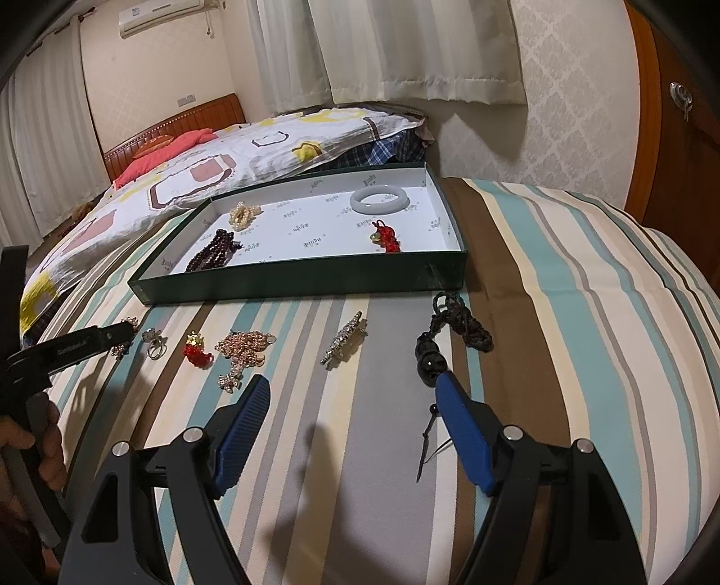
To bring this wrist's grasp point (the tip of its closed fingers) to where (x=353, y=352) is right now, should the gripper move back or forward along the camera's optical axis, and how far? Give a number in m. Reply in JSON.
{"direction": "forward", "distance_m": 0.041}

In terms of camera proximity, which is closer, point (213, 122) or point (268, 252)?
point (268, 252)

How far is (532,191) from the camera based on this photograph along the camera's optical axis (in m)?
0.35

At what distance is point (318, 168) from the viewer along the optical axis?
72.4 cm

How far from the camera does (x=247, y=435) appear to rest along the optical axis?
8.4 centimetres

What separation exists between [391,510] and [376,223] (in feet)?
0.72

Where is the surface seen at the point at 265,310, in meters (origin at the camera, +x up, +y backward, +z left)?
(-0.001, -0.210, 0.068)

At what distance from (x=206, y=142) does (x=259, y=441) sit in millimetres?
2120

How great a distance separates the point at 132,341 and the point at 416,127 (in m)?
0.96

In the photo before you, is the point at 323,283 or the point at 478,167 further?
the point at 478,167

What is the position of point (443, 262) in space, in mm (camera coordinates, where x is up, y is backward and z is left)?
(31, -177, -62)

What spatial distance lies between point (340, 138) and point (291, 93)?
74.5 cm

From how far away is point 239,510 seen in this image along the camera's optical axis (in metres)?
0.10

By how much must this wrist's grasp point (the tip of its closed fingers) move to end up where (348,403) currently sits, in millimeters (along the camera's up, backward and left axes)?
(-16, -17, 3)

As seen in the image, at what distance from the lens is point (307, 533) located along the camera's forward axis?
9.6 centimetres

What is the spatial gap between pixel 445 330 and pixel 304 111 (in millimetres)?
1467

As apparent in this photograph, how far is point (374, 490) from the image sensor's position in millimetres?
109

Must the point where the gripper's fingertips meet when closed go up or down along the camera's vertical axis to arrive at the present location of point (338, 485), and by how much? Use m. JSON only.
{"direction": "down", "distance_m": 0.049}

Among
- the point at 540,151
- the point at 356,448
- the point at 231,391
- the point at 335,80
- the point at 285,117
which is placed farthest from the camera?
the point at 285,117

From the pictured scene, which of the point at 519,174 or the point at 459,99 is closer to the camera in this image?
the point at 459,99

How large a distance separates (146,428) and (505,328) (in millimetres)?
258

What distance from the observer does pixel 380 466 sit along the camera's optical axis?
11.8cm

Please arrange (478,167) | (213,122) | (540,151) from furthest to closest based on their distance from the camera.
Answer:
(213,122) > (478,167) > (540,151)

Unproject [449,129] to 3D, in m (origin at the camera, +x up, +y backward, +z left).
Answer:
(0.607, -0.748, -0.333)

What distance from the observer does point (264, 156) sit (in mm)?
658

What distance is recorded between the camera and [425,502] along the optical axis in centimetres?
10.1

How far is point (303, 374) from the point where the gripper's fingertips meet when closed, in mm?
46
